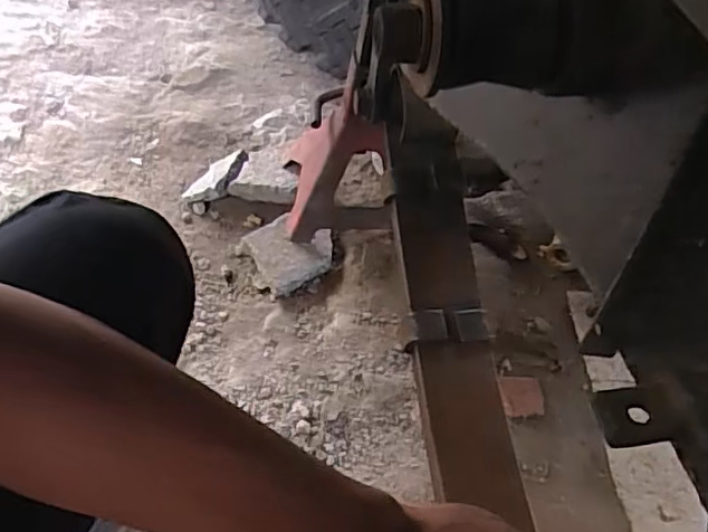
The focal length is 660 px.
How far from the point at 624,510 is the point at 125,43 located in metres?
1.082

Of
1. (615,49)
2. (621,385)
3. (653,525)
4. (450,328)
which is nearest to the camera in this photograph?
(615,49)

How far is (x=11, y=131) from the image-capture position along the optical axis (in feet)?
3.322

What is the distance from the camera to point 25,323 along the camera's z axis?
0.934 feet

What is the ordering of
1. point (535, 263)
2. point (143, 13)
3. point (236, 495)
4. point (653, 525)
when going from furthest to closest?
1. point (143, 13)
2. point (535, 263)
3. point (653, 525)
4. point (236, 495)

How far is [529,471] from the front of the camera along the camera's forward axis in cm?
73.9

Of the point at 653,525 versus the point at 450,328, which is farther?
the point at 653,525

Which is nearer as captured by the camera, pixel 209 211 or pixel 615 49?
pixel 615 49

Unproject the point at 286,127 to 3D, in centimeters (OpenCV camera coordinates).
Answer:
(-11.0, -22.5, 107.5)

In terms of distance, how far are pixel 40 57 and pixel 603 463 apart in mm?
1068

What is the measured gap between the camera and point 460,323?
0.538 m

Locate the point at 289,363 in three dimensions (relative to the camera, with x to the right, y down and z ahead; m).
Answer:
(-0.079, 0.120, 0.808)

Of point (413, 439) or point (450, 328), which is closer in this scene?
point (450, 328)

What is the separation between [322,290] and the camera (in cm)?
87.8

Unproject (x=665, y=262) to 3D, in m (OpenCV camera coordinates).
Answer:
(0.094, -0.001, 0.199)

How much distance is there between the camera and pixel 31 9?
120.6cm

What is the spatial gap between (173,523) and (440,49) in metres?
0.249

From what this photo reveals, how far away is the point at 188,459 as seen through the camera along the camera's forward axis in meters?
0.304

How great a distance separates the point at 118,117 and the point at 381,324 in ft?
1.855

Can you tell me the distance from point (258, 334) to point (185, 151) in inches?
14.26

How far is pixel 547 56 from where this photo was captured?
216mm

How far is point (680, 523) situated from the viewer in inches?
28.61

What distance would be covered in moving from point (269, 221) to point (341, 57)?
31.1 centimetres
